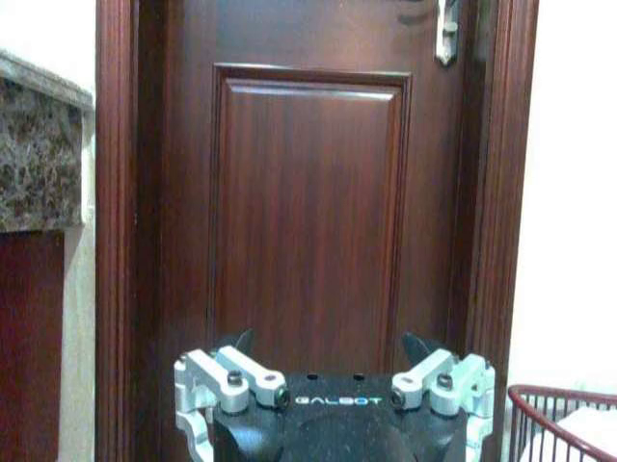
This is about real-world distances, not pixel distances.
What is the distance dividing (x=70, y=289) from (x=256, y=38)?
1.827 feet

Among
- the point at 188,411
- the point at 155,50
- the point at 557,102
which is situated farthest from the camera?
the point at 155,50

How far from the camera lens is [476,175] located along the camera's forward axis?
0.61 meters

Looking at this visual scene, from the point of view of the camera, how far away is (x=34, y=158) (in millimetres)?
513

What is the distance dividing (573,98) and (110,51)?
2.872 ft

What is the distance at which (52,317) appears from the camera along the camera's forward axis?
24.05 inches

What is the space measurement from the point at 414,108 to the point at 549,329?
1.398 feet

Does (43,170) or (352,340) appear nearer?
(43,170)

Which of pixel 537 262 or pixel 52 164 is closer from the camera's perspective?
pixel 52 164

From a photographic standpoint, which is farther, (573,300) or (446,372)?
(573,300)

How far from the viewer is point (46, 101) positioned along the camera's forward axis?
1.727ft

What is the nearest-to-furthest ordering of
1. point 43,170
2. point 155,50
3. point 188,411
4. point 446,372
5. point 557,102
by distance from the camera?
point 446,372 < point 188,411 < point 43,170 < point 557,102 < point 155,50

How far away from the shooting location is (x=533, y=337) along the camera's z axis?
59.8 centimetres

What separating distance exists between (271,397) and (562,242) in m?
0.68

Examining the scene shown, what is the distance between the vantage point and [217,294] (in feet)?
2.39

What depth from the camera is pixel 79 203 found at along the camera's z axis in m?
0.61

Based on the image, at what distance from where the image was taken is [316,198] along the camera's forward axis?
709 millimetres

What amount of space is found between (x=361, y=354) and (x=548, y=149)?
486 millimetres

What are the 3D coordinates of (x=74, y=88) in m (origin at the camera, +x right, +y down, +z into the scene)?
(-0.428, -0.196, 0.553)

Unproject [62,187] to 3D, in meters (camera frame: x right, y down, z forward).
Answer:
(-0.463, -0.065, 0.568)

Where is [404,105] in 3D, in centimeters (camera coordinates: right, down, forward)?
(19.9, -21.4, 69.0)

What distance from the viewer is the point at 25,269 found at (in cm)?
54.7

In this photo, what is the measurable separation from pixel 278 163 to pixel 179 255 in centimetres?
28.0
